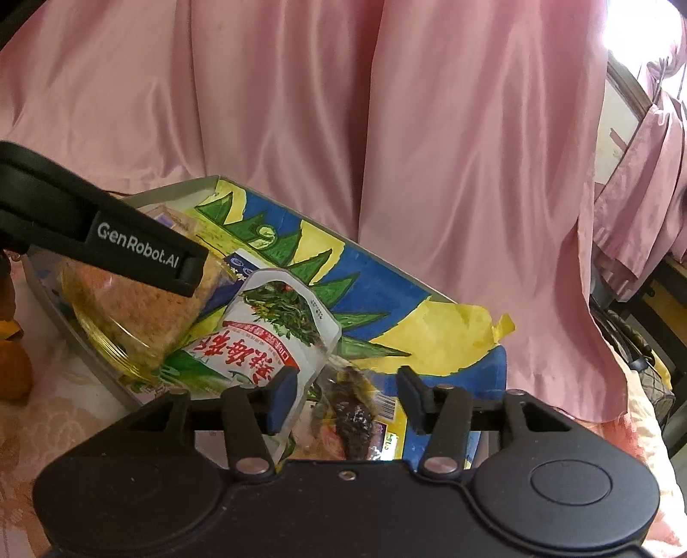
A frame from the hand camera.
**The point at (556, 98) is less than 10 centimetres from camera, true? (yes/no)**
no

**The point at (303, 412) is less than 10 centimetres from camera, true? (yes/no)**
no

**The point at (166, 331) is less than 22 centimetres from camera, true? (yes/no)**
yes

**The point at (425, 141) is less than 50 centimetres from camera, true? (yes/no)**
yes

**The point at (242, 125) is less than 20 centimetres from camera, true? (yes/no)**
no

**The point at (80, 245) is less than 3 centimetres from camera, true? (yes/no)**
no

